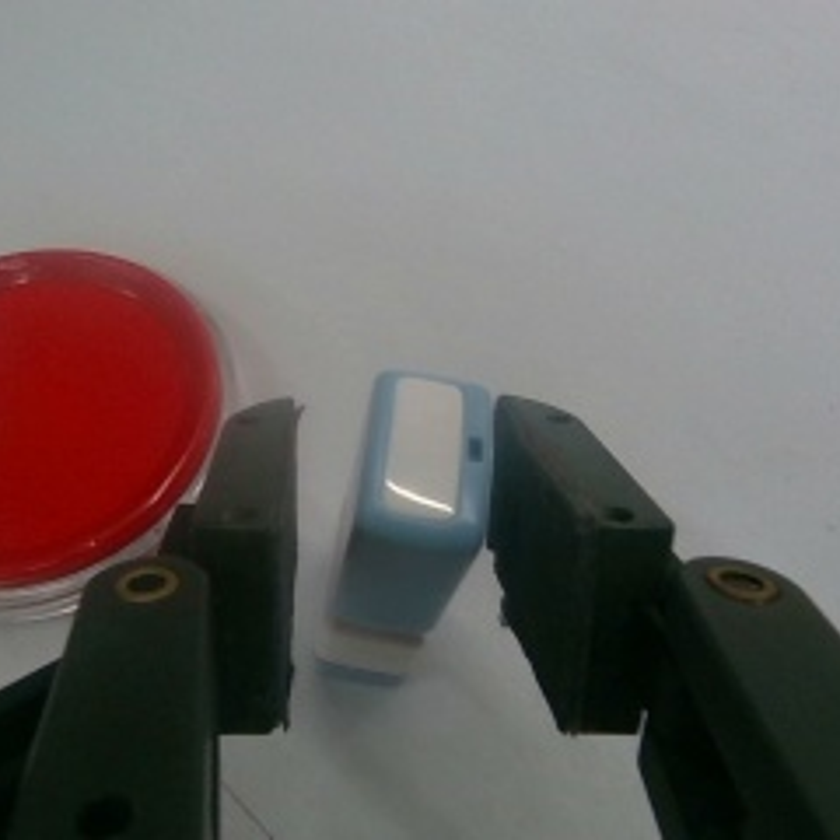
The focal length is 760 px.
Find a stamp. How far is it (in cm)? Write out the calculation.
Location: (411, 526)
Endpoints: (348, 514), (485, 543)
Size in the image = sqrt((485 - 348)**2 + (543 - 514)**2) = 140 px
Real size ~ 1.6 cm
Depth = focal length * real size / size in the image = 760 * 1.6 / 140 = 8.7 cm
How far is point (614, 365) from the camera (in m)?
0.167
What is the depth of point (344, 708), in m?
0.129
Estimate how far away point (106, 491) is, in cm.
13.7
